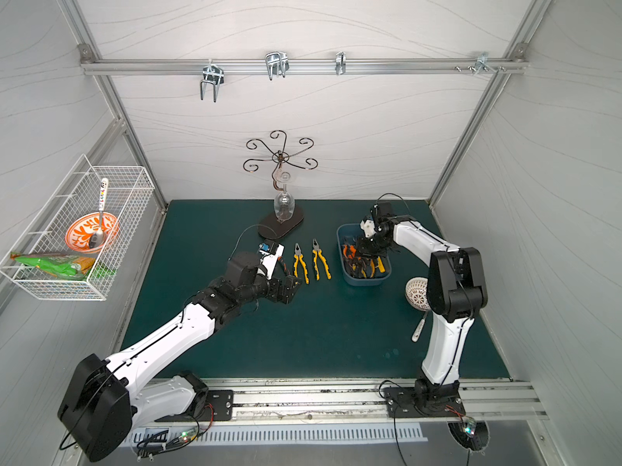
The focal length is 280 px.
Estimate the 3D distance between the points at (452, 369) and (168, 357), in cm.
59.0
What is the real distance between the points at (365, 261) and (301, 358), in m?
0.39
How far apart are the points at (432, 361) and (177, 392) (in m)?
0.57
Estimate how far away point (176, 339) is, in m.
0.49
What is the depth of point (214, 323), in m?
0.55
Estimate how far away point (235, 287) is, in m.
0.60
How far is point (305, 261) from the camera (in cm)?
103.5
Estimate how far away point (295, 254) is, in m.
1.05
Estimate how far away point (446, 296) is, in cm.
54.9
